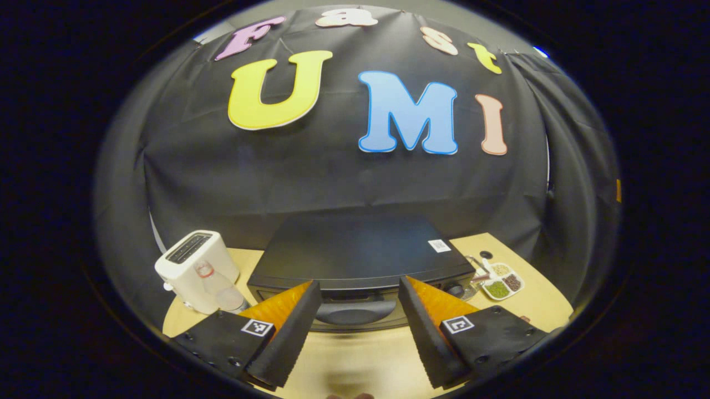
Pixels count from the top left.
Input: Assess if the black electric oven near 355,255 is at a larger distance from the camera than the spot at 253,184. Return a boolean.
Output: False
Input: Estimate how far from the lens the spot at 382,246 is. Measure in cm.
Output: Approximately 29.3 centimeters.
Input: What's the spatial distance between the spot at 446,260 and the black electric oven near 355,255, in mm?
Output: Looks like 147 millimeters.
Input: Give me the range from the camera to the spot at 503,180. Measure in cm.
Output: Roughly 57.3 centimeters.
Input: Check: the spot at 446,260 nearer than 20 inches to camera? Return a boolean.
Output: True
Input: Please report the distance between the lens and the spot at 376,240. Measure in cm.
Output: 31.4 centimeters.
